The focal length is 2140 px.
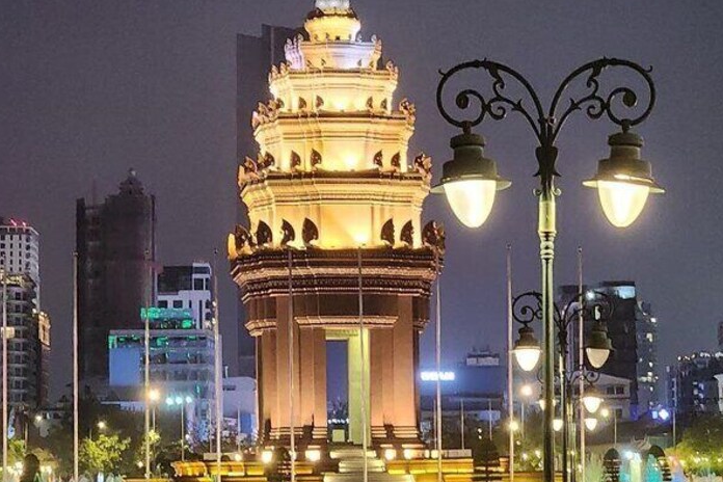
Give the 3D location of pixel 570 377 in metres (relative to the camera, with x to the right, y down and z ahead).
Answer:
(5.50, 3.59, 56.13)

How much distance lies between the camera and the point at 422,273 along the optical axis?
71116 millimetres

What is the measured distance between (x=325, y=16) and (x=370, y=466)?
16.4 meters

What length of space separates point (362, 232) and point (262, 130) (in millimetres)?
5728

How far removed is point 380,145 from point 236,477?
12.2 m

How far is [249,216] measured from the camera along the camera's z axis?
74391 millimetres

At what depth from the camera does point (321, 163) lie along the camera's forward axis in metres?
71.8

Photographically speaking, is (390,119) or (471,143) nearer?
(471,143)

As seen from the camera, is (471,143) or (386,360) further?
(386,360)

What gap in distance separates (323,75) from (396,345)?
963cm

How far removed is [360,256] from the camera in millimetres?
69374

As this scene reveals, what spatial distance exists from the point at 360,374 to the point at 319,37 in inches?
475

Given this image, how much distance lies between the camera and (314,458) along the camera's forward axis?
69289 millimetres

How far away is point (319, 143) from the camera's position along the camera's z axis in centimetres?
7233

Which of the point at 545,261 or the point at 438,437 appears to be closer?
the point at 545,261

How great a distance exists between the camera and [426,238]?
2881 inches

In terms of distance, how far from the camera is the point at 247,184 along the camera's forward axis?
73458mm

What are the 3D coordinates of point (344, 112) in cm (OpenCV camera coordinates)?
(-58, -434, 7227)

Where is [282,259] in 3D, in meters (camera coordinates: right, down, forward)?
(-2.60, 0.60, 70.07)

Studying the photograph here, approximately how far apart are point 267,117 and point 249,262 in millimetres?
5395

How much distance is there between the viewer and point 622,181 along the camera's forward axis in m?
19.5
